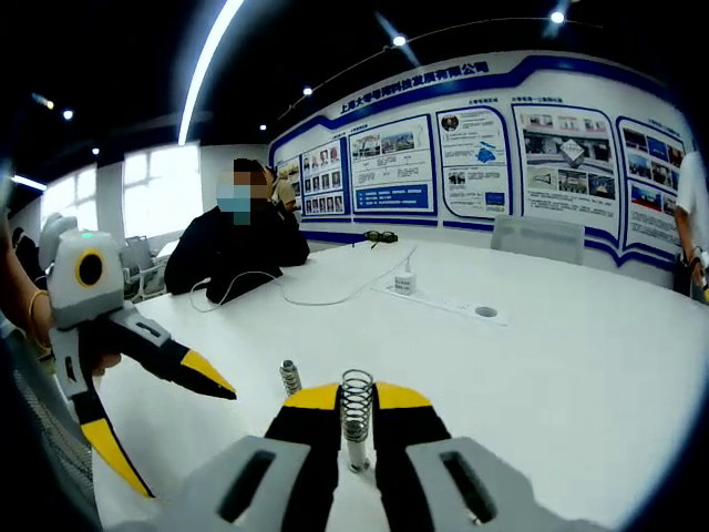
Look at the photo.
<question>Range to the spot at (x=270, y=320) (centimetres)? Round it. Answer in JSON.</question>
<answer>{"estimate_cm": 38}</answer>
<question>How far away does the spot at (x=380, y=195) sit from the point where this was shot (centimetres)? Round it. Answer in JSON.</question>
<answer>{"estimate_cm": 261}</answer>
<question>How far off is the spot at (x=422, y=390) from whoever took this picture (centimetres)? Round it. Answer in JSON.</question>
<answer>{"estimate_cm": 21}</answer>
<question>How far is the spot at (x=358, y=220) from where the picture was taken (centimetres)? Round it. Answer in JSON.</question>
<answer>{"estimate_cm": 297}</answer>
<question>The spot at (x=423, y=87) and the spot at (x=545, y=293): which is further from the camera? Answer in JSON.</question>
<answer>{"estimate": "spot at (x=423, y=87)"}</answer>
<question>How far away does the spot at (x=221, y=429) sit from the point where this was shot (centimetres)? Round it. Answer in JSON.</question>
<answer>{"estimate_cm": 16}</answer>
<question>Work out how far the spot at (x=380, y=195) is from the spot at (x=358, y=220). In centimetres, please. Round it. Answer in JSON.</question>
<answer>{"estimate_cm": 49}</answer>
